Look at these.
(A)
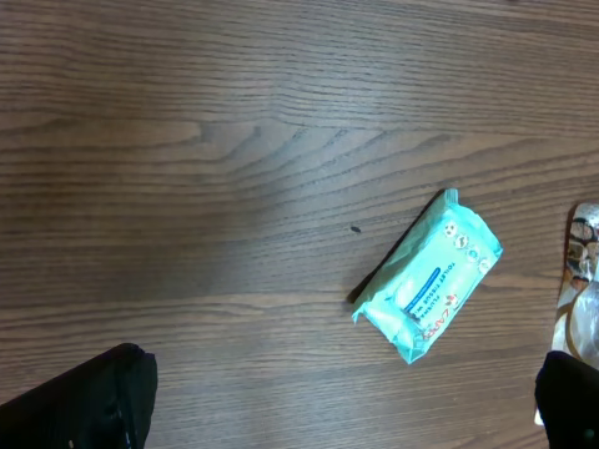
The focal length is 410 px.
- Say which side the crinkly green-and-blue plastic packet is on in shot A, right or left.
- Right
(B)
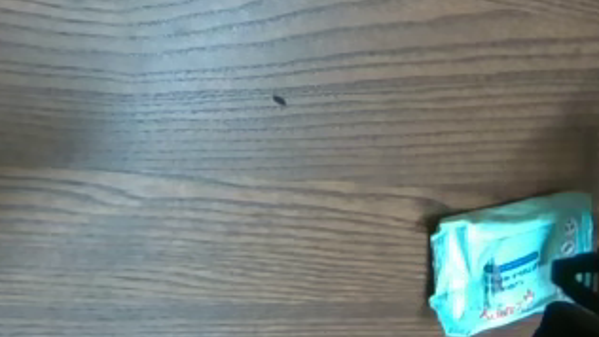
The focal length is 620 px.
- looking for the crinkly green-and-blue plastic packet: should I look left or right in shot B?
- Right
